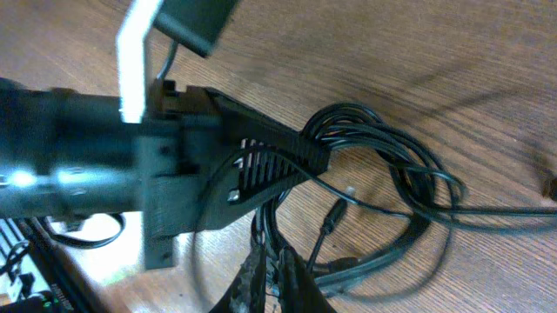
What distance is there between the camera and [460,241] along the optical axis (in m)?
0.178

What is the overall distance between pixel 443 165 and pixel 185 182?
16.6 centimetres

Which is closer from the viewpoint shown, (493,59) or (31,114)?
(31,114)

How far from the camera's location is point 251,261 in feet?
0.259

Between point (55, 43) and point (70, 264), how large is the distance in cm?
33.7

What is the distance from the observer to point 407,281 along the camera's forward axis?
18.9 cm

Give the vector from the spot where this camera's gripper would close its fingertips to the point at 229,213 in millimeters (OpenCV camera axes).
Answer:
(-24, -5, 51)

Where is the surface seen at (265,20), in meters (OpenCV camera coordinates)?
(-0.010, -0.126, 0.263)

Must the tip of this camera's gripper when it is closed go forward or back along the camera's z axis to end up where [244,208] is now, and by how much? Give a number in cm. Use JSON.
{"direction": "forward", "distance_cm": 5.6}

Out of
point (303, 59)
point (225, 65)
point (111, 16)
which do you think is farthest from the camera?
point (111, 16)

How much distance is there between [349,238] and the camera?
0.209 metres

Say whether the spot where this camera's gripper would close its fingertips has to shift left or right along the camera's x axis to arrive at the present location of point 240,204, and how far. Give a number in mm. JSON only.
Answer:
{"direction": "left", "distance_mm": 18}

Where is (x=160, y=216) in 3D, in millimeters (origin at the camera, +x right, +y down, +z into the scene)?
(-42, 22, 103)

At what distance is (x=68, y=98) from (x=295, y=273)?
11.4cm

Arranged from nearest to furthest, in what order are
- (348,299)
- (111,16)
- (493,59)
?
(493,59), (348,299), (111,16)

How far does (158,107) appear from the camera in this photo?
4.26 inches

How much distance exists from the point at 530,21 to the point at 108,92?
0.418 meters

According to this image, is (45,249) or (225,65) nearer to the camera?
(225,65)

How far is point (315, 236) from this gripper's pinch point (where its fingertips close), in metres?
0.132

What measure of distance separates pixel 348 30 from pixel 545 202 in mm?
172

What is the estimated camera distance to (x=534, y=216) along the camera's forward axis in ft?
0.534

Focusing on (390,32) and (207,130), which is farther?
(390,32)

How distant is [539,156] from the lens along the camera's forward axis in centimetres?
16.5

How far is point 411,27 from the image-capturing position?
0.670 feet

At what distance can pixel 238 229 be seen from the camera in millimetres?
253

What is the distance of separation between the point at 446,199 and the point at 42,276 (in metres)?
0.442

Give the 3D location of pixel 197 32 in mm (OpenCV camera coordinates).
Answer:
(-29, -45, 104)
